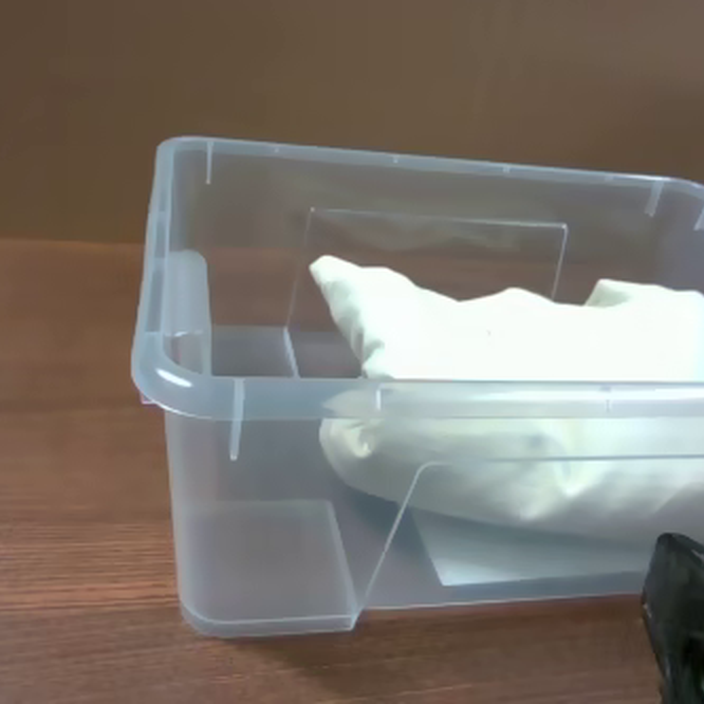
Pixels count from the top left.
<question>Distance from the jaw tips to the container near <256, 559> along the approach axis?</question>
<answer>11.8cm along the approach axis.</answer>
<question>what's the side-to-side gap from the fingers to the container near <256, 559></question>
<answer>Approximately 2.3cm left.</answer>
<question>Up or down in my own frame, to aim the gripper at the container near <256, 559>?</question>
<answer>Shift down.</answer>
